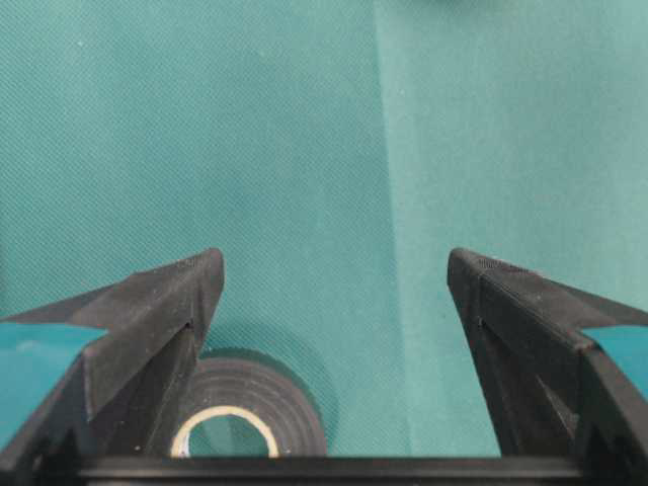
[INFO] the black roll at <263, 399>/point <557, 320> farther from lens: black roll at <263, 399>
